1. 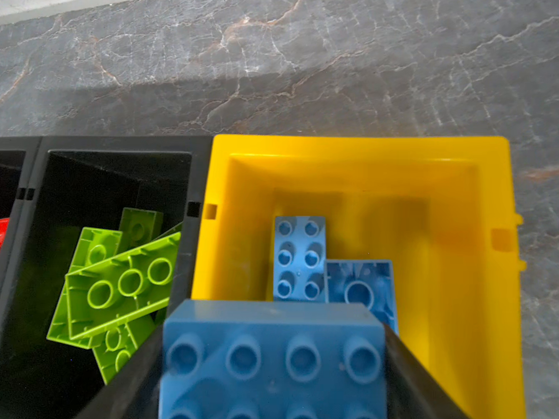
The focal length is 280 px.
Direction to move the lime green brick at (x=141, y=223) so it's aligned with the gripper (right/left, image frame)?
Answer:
Right.
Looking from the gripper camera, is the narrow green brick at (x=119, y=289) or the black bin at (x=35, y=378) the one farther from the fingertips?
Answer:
The black bin.
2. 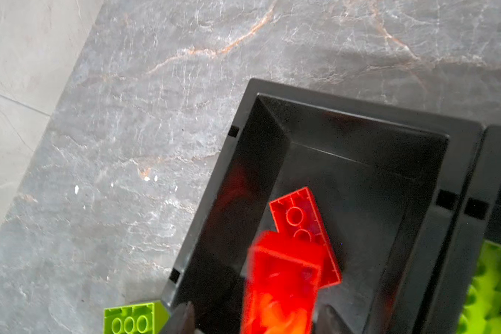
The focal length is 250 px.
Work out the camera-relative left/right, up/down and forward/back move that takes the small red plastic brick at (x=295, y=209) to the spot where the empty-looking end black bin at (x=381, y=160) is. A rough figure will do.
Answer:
56 mm to the right, 32 mm up, 12 mm back.
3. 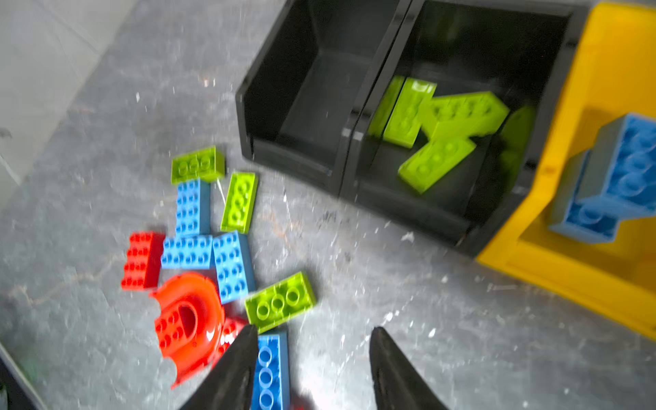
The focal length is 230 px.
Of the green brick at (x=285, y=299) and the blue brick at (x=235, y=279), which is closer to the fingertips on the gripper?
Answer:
The green brick.
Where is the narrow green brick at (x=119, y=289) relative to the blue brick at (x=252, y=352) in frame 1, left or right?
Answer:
Left.
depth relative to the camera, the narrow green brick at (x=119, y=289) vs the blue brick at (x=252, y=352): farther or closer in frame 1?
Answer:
Farther.
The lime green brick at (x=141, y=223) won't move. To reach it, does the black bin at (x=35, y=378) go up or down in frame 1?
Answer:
Up.
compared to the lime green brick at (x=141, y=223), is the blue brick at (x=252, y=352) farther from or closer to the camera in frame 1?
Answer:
Closer.
